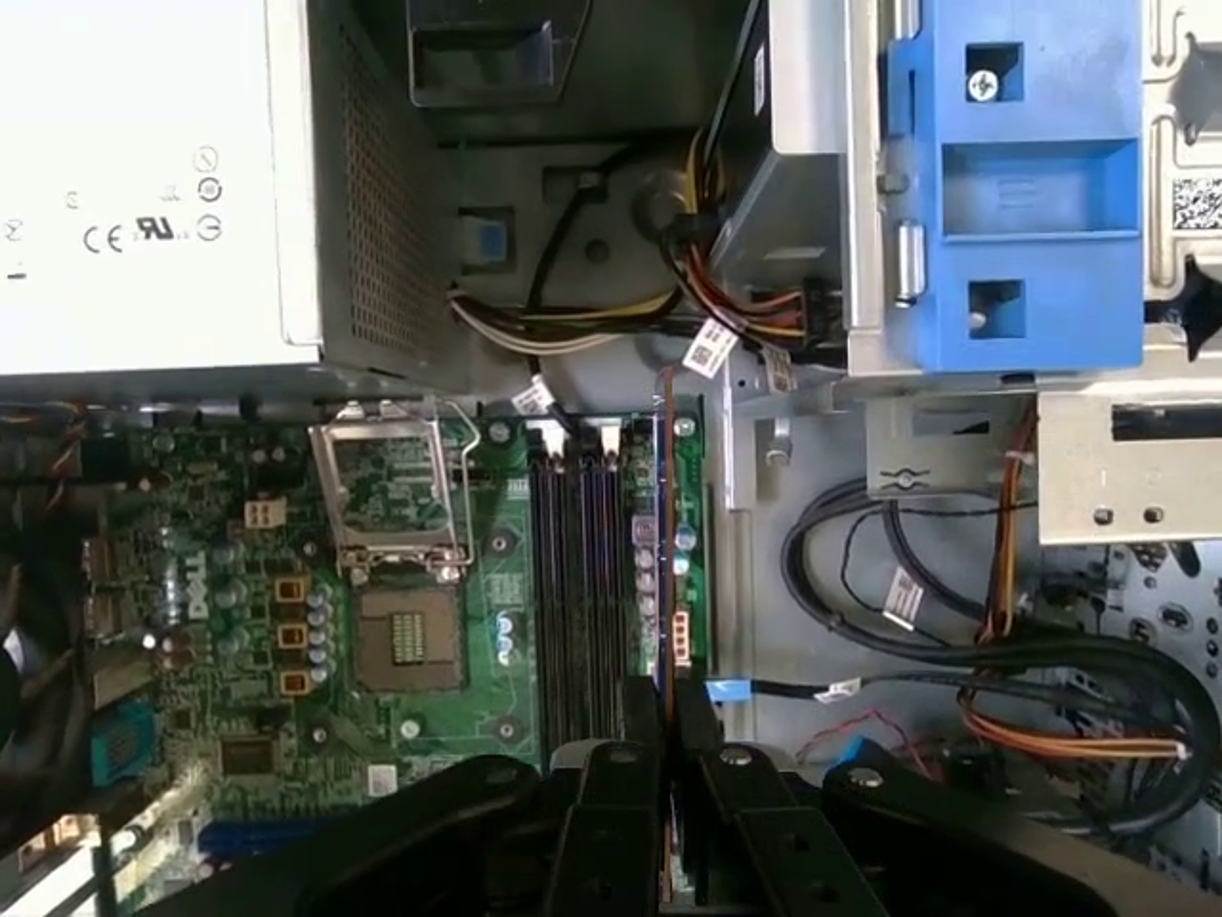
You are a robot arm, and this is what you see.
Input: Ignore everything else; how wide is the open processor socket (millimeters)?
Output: That'd be about 41mm.
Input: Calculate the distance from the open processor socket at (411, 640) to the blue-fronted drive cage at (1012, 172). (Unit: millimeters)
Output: Just about 254mm.
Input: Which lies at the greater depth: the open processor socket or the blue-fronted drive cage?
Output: Probably the open processor socket.
